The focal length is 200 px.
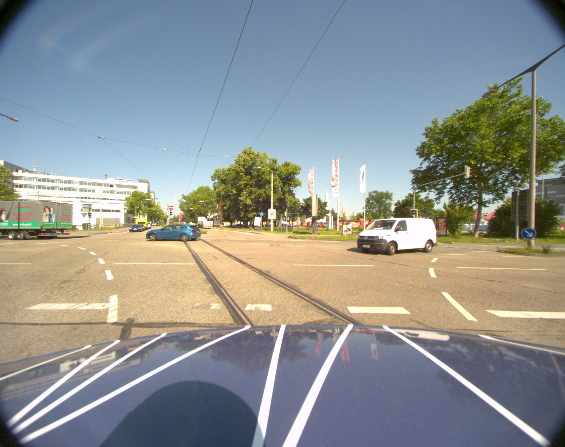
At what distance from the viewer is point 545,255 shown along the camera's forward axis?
994 cm

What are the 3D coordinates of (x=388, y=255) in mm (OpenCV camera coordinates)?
(5372, 1502, 10135)

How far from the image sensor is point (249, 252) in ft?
36.8

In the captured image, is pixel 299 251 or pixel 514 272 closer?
pixel 514 272

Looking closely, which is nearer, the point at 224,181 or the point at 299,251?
the point at 299,251

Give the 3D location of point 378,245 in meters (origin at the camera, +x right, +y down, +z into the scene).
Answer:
(4.94, 1.01, 10.30)

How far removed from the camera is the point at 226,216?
7426cm

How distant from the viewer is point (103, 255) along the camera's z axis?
33.3ft

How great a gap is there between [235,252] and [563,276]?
1330cm

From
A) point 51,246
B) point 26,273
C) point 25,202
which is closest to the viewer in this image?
point 26,273

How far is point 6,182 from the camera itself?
125ft

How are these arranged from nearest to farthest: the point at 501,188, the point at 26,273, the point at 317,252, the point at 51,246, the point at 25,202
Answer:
the point at 26,273 → the point at 317,252 → the point at 51,246 → the point at 25,202 → the point at 501,188

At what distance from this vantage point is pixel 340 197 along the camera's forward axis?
117 ft

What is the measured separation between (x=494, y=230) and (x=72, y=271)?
40.5m

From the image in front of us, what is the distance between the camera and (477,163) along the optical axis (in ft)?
59.7

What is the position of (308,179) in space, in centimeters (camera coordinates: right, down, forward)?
(464, -845, 3668)

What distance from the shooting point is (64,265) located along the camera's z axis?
7803mm

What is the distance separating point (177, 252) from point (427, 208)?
119 ft

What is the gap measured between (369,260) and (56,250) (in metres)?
17.6

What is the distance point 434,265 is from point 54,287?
42.9ft

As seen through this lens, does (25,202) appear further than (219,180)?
No

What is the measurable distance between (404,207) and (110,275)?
38.6m

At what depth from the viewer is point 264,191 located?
165 ft
